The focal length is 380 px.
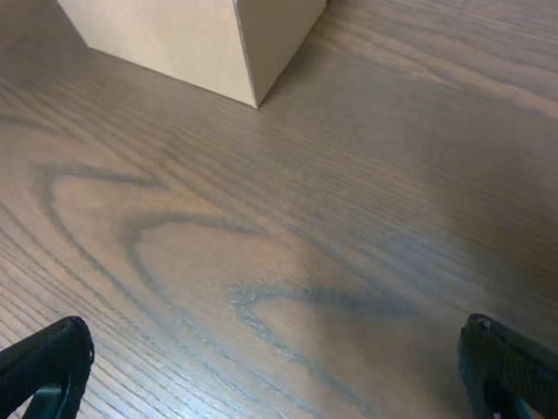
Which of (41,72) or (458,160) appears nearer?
(458,160)

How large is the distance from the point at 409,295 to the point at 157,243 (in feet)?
0.563

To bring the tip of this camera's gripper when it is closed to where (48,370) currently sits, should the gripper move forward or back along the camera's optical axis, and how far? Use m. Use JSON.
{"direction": "back", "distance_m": 0.018}

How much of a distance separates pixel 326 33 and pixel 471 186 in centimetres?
18.5

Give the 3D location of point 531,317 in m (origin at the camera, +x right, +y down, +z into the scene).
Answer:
(0.150, 0.064, 0.224)

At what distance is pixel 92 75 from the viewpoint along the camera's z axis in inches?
13.36

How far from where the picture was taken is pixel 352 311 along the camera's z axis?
0.234 metres

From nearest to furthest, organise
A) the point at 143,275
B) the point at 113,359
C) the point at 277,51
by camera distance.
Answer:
1. the point at 113,359
2. the point at 143,275
3. the point at 277,51

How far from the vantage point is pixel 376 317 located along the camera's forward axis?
0.759 feet

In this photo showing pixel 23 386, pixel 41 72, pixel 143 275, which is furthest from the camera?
pixel 41 72

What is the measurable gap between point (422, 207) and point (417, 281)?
0.170 feet

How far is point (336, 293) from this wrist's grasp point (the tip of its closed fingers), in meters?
0.151

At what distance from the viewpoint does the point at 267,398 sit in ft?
0.713

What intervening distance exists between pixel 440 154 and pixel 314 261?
0.123m

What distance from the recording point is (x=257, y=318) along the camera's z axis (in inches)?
9.33

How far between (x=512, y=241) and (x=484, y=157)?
64mm

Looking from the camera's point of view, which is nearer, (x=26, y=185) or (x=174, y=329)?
(x=174, y=329)

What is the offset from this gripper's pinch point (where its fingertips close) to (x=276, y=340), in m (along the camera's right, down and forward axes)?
(0.000, 0.045, 0.135)

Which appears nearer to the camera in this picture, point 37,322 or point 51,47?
point 37,322

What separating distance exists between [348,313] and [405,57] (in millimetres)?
219

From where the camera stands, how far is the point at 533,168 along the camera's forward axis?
265mm

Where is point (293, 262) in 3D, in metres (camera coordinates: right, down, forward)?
(0.010, 0.035, 0.250)

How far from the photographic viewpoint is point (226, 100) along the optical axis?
31.4cm

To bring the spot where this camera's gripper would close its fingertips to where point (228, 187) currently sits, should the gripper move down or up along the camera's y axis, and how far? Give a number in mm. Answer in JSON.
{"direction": "up", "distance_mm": 50}

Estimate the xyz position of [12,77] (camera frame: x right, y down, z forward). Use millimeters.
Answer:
(-252, -125, 348)

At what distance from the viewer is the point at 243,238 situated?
0.855 ft

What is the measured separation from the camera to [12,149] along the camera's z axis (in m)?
0.311
